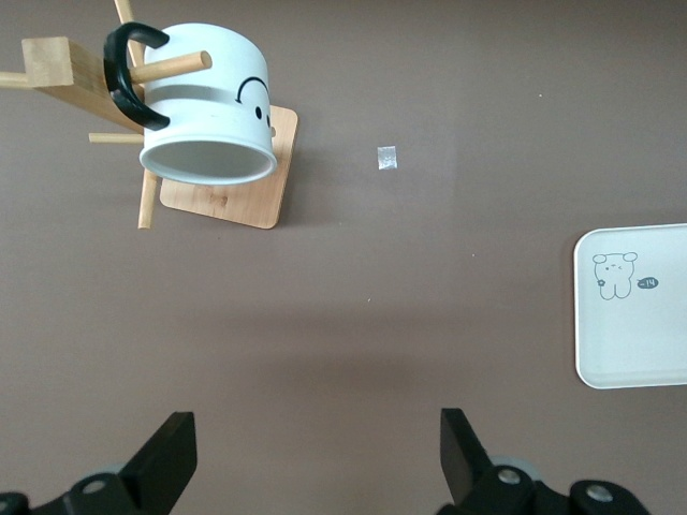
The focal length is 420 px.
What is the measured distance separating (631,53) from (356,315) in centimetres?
50.1

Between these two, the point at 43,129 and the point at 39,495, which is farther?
the point at 39,495

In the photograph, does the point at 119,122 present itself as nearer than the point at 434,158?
Yes

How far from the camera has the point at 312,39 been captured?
21.57 inches

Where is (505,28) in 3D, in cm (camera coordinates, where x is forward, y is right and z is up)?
(54.1, 20.7, 30.7)

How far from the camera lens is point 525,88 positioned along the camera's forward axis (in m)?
0.55

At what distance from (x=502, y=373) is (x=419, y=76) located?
420 mm

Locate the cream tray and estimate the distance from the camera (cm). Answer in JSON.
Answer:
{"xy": [634, 354], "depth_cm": 56.4}

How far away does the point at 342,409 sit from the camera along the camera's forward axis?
0.58m

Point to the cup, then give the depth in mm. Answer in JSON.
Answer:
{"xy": [209, 106], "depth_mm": 268}

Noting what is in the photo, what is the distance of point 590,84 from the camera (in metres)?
0.54

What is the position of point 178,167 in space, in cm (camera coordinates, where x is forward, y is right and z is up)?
(32.6, -13.2, 7.4)

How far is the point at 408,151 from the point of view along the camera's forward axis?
55.6cm

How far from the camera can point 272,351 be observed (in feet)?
1.91

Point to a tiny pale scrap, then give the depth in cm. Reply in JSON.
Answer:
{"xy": [386, 158], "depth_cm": 55.7}

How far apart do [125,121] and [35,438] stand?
549mm

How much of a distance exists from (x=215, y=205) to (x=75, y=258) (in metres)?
0.21

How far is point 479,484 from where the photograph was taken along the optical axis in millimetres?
103

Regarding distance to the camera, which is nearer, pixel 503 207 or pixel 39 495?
pixel 503 207

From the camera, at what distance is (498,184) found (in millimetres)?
556
